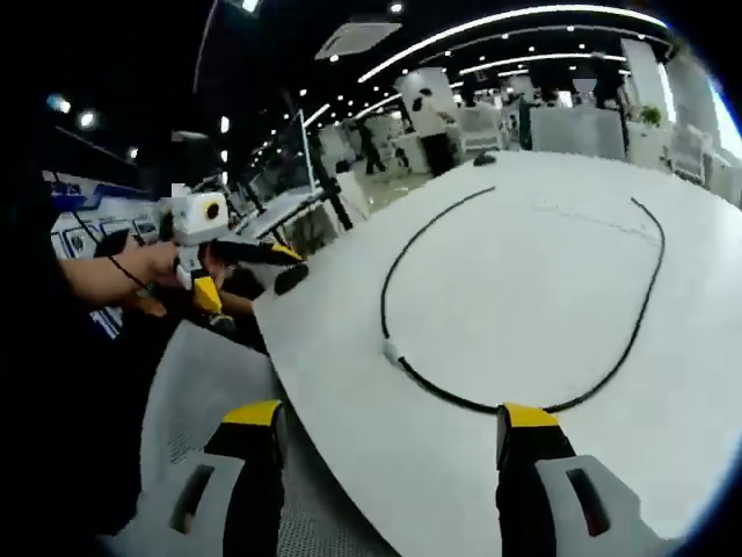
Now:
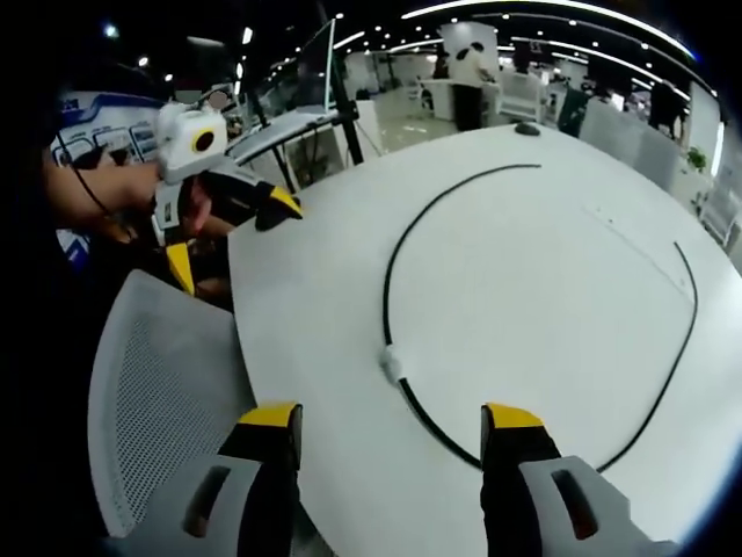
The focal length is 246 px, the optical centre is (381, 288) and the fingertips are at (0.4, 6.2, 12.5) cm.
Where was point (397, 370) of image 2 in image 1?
[395, 352]
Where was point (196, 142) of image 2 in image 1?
[206, 211]
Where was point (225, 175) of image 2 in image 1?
[231, 242]
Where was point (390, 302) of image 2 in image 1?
[386, 314]
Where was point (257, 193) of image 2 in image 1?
[260, 250]
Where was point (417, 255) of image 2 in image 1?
[405, 282]
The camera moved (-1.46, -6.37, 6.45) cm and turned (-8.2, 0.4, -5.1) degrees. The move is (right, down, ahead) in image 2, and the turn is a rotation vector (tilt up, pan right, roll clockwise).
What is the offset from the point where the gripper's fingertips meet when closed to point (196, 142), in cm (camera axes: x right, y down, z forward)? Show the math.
Same point in image 1: (206, 211)
Lens distortion: too large to triangulate
Depth ~ 14.9 cm
Right of the camera ~ -17.4 cm
Down from the camera ~ -13.7 cm
Offset = (right, down, depth) - fingertips = (-17.4, -13.7, 14.9) - (0.4, 6.2, 12.5) = (-17.8, -19.9, 2.4) cm
Is that point where the fingertips would close? no
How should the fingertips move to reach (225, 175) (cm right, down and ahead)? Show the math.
Same point in image 1: (231, 242)
Lens distortion: too large to triangulate
Depth ~ 20.9 cm
Right of the camera ~ -17.2 cm
Down from the camera ~ -12.4 cm
Offset = (right, down, depth) - fingertips = (-17.2, -12.4, 20.9) - (0.4, 6.2, 12.5) = (-17.6, -18.6, 8.4) cm
Is that point where the fingertips would close? no
